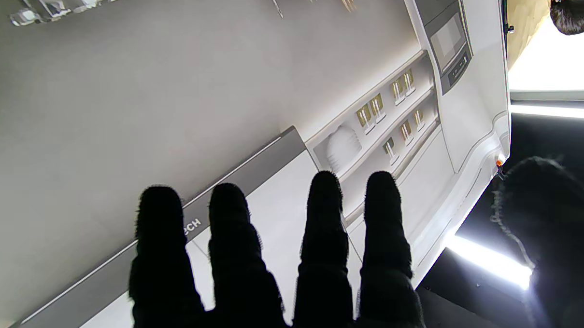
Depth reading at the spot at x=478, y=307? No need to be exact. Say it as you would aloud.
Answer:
One hundred ninety-three centimetres
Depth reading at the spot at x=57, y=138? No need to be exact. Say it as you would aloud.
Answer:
Thirty-five centimetres
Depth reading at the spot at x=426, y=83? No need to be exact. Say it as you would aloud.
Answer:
Seventy-six centimetres
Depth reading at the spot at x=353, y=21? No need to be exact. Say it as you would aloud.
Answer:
Fifty-seven centimetres
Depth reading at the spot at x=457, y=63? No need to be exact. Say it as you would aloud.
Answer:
Eighty-five centimetres
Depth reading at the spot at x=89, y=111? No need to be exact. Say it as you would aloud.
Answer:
Thirty-seven centimetres
